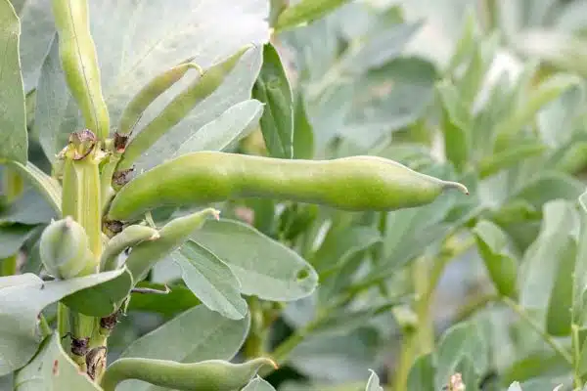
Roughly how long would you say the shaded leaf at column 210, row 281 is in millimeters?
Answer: A ruler laid along the shaded leaf at column 210, row 281 would read about 35 mm.
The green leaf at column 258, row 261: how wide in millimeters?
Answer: The real-world width of the green leaf at column 258, row 261 is close to 24 mm.
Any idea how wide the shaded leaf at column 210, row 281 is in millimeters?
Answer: The width across the shaded leaf at column 210, row 281 works out to 16 mm.
